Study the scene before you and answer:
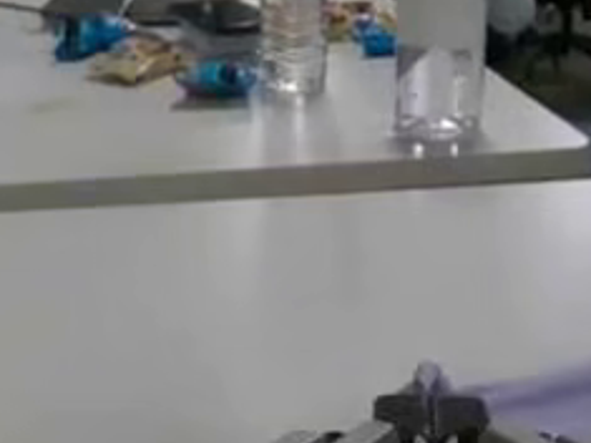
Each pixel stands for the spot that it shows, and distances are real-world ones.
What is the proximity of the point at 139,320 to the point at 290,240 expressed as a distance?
0.106 metres

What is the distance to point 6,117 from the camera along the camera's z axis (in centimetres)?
68.7

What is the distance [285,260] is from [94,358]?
0.388 ft

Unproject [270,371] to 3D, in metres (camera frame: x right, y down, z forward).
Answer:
(-0.010, 0.064, 0.357)

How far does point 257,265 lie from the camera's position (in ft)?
1.459

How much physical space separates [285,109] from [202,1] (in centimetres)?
32.4

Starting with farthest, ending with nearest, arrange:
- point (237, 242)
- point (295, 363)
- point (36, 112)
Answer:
point (36, 112), point (237, 242), point (295, 363)

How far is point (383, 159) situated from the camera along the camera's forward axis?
0.585 metres

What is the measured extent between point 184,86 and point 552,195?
358 millimetres

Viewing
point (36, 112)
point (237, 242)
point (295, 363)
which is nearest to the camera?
point (295, 363)

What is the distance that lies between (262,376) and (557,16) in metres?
3.730

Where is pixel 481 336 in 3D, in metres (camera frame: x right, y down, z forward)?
(0.086, 0.053, 0.375)

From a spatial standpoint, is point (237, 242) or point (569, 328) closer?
point (569, 328)

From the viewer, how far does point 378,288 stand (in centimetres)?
41.7

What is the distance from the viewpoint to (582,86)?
3521 mm

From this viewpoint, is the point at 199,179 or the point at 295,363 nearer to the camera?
the point at 295,363

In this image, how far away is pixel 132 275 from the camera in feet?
1.435

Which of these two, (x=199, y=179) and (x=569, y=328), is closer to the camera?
(x=569, y=328)

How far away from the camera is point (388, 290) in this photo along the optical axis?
1.359 feet

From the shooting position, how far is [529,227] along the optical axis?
475 millimetres

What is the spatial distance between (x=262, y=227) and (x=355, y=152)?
0.448 feet

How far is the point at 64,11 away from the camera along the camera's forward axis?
1.039m

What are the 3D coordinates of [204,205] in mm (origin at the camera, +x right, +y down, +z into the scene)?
(-54, -10, 515)
